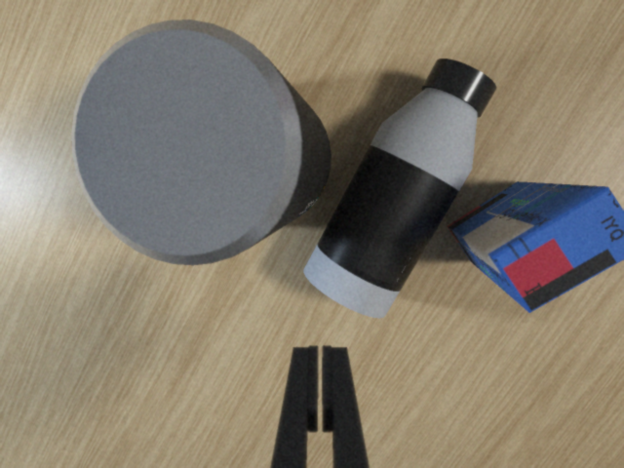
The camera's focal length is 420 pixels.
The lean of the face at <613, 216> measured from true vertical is 90°.
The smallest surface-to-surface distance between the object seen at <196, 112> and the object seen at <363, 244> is 1.1 cm.
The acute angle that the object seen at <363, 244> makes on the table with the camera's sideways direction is 62°.
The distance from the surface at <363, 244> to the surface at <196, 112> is 9.3 cm.
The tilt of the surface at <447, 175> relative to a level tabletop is 32°.
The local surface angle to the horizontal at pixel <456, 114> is 27°.
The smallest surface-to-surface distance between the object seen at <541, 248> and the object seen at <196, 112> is 6.8 cm.
